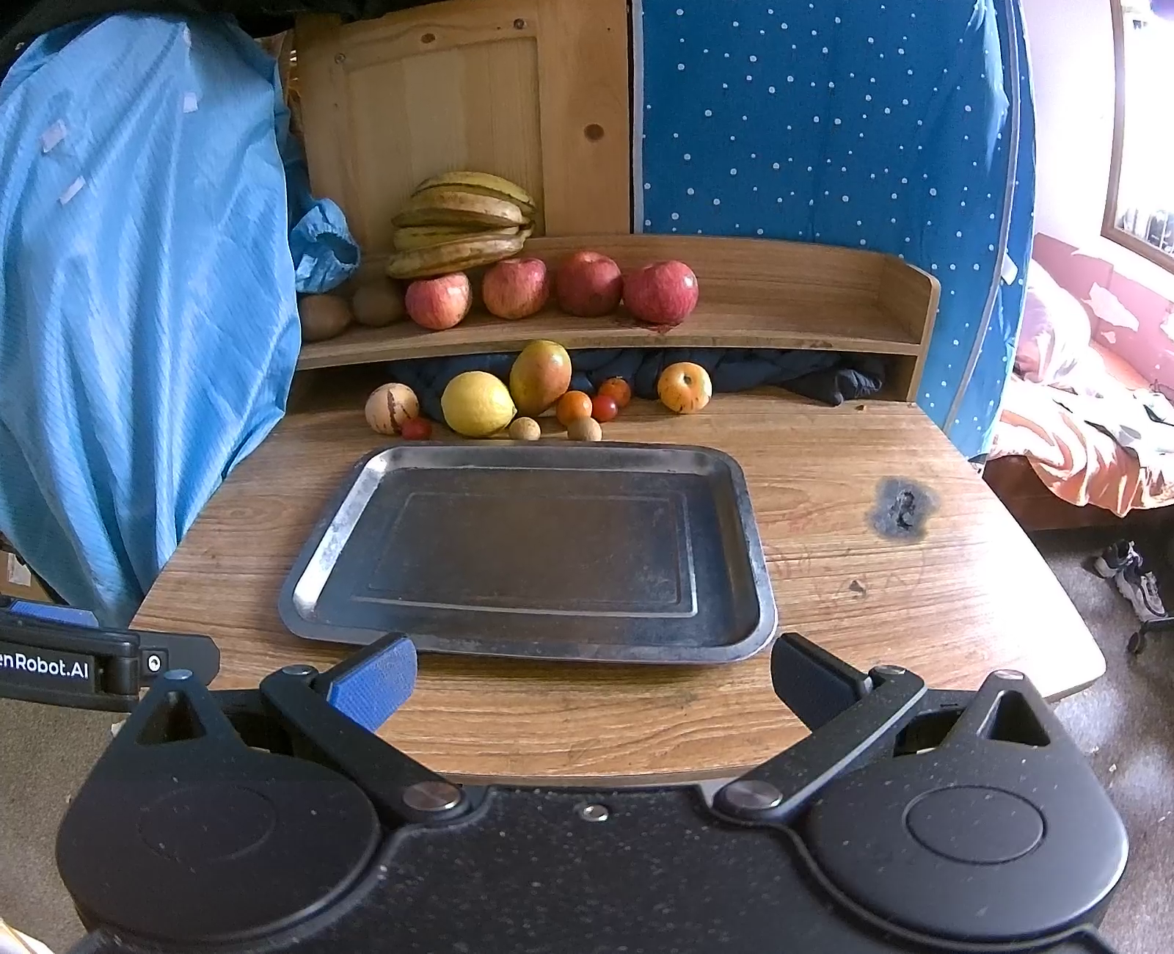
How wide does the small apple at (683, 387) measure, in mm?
49 millimetres

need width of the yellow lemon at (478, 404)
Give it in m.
0.059 metres

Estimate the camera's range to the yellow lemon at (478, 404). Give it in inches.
17.2 inches

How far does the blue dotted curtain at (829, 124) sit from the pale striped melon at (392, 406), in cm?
51.6 centimetres

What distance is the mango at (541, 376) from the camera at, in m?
0.449 metres

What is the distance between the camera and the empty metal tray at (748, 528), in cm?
34.8 centimetres

